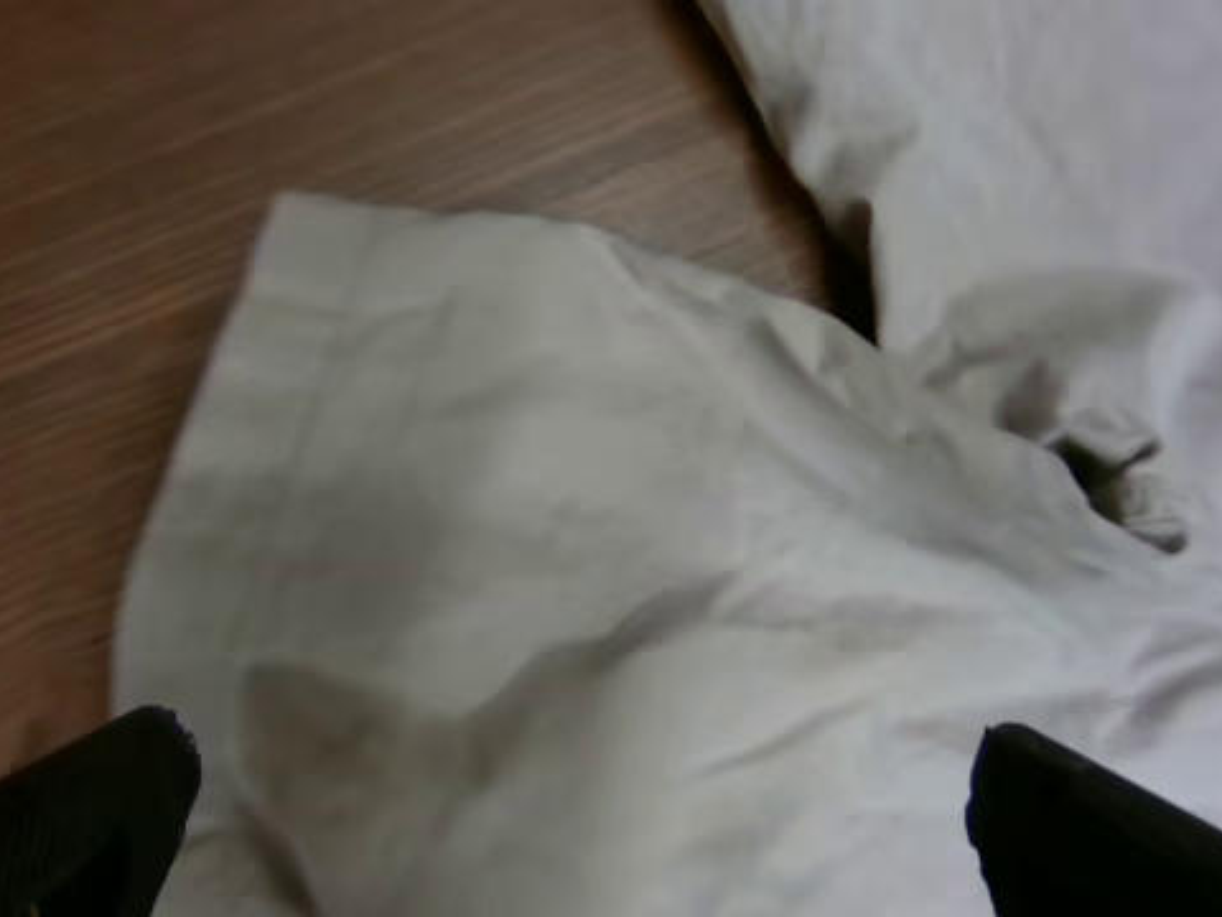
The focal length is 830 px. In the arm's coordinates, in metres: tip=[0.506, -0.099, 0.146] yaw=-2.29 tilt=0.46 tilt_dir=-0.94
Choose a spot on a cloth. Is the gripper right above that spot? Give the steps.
Cloth: pixel (612, 584)
Where the gripper would land: (525, 572)
Offset right in the image: about 0.025 m
Offset up in the image: about -0.005 m
Image right, in the arm's axes = (cos(yaw), sin(yaw)) = (cos(-2.29), sin(-2.29)) = (-0.659, -0.752)
Image up, in the arm's axes = (-sin(yaw), cos(yaw)) = (0.752, -0.659)
Move = offset right * image right + offset up * image up = 0.025 * (-0.659, -0.752) + (-0.005) * (0.752, -0.659) = (-0.020, -0.016) m
Goal = tip + move = (0.506, -0.099) + (-0.020, -0.016) = (0.486, -0.115) m
Distance to move = sqrt((-0.020)^2 + (-0.016)^2) = 0.026 m
Lined up (within 0.02 m)? 0.026 >= 0.02, so no
